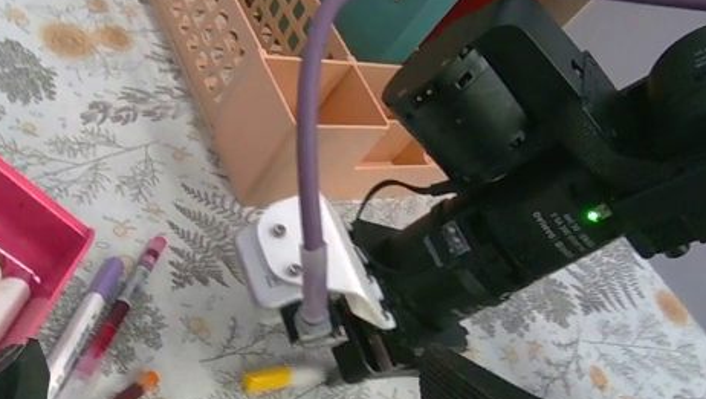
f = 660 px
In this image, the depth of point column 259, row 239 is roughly 27.9 cm.
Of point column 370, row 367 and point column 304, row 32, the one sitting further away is point column 304, row 32.
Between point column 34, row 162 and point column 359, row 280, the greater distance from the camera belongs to point column 34, row 162.
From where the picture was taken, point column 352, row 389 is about 43.6 cm away.
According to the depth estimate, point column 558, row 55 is 28.5 cm from the camera.
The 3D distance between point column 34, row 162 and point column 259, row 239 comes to 21.5 cm.
